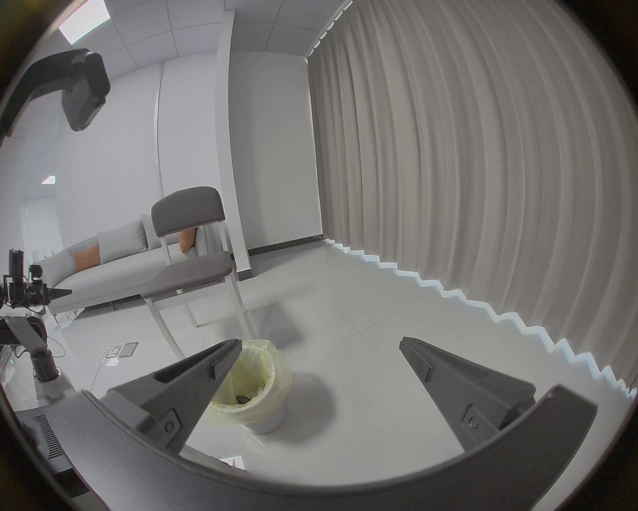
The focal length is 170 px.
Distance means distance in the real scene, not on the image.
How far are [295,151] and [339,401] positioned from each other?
252.4 cm

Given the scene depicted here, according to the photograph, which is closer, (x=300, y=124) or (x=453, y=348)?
(x=453, y=348)

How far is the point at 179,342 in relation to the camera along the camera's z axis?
774 mm

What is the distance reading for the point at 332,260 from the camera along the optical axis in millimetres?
1789

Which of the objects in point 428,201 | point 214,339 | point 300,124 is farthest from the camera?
point 300,124

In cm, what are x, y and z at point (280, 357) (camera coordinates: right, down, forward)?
(-11.8, 31.1, 47.6)

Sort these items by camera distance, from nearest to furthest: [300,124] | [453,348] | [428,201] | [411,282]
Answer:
[453,348] < [428,201] < [411,282] < [300,124]

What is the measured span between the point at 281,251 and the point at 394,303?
1.634 m

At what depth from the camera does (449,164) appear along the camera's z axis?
2.538 ft

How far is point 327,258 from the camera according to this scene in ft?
6.180

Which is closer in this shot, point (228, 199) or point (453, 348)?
point (453, 348)

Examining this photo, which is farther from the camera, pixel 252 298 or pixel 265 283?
pixel 265 283

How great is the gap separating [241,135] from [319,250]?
1763 millimetres

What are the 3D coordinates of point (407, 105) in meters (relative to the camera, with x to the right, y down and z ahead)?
(0.625, -1.052, 0.884)

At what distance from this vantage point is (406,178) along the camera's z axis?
1.094 m

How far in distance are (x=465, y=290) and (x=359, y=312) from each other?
27.11 inches

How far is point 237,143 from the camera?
1772 mm

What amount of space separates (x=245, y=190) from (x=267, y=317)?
164.8cm

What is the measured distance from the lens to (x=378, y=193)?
1.463 metres

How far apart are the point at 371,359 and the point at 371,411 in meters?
0.231

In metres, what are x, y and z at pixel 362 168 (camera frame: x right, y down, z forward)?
(0.406, -0.815, 1.472)

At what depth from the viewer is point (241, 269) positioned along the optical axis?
1515mm

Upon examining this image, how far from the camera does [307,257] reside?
6.375ft
